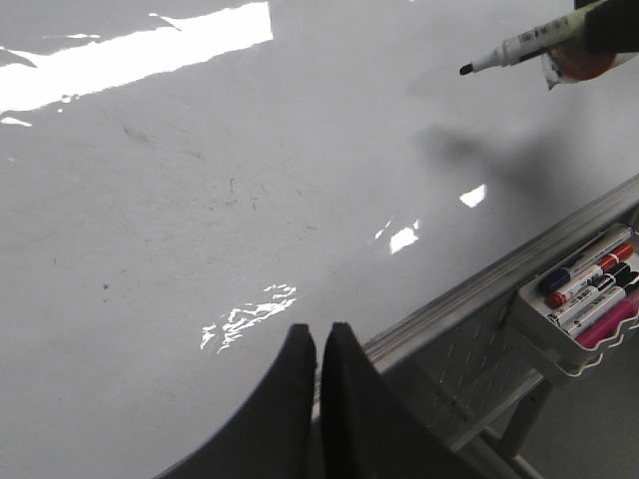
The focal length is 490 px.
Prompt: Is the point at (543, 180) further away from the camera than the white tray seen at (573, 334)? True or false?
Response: False.

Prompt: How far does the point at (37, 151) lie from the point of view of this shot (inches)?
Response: Approximately 8.2 in.

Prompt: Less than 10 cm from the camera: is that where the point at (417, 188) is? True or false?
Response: False.

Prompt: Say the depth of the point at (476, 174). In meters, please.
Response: Approximately 0.316 m.

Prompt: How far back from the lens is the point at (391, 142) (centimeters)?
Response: Approximately 28.8 cm.

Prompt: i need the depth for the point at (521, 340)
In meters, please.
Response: Approximately 0.503 m.

